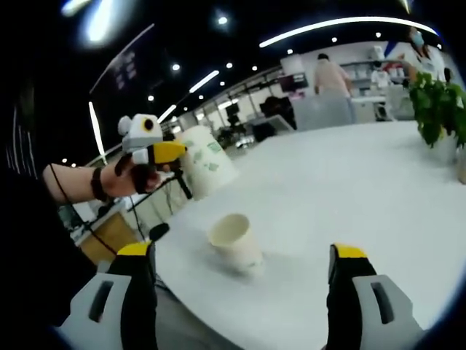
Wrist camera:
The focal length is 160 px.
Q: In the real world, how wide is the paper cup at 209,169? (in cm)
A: 5.4 centimeters.
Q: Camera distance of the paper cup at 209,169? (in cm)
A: 17.4 centimeters.
